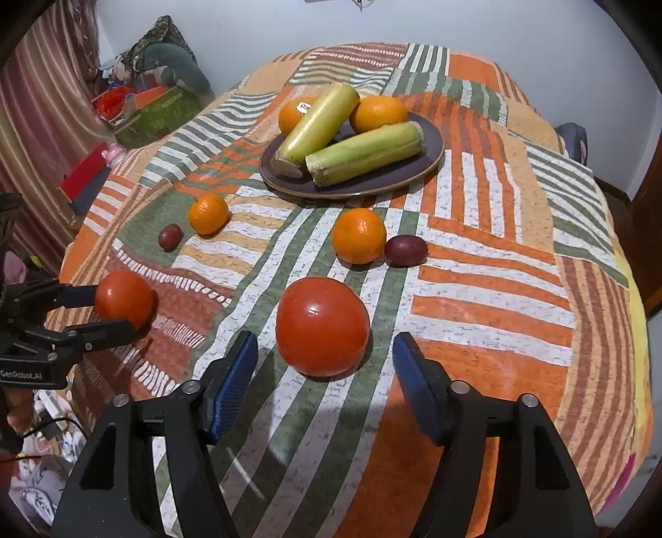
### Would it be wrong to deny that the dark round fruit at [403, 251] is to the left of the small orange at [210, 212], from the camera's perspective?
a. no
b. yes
a

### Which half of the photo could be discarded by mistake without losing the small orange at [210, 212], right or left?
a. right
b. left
a

